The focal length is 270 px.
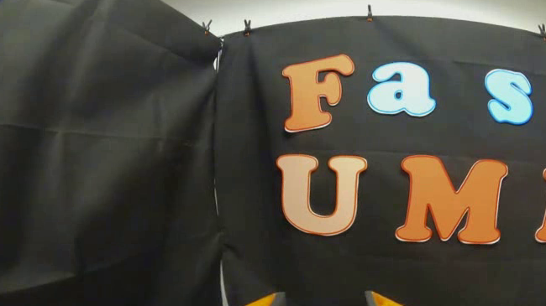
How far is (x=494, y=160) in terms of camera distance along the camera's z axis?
0.633 metres

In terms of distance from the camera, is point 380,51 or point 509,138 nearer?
point 509,138

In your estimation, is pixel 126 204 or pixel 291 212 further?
pixel 291 212

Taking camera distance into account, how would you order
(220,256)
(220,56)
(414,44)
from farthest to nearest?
(220,56) > (220,256) > (414,44)

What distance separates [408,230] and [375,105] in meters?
0.493

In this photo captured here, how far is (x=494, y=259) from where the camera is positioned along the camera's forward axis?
1.878ft

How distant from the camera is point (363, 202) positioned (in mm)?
818

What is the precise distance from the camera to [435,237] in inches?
27.02

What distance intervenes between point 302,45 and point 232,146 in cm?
55.1

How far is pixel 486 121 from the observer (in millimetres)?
666

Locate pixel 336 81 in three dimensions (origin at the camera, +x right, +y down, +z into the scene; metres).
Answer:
(0.220, -0.302, 0.936)

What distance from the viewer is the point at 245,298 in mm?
1000

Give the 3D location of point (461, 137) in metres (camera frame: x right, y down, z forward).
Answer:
(0.589, -0.075, 0.700)

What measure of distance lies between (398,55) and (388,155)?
1.423ft

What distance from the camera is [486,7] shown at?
84.9cm

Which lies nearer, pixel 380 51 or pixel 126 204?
pixel 126 204

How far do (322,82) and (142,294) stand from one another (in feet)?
3.448

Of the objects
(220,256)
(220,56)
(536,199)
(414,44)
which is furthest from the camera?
(220,56)

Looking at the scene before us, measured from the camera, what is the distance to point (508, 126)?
624 mm

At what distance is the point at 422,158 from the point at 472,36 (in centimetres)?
61.2

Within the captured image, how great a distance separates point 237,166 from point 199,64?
0.530 meters

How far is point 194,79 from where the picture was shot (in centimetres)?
105.3

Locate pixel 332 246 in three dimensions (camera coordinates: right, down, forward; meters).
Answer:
(0.196, 0.366, 0.852)
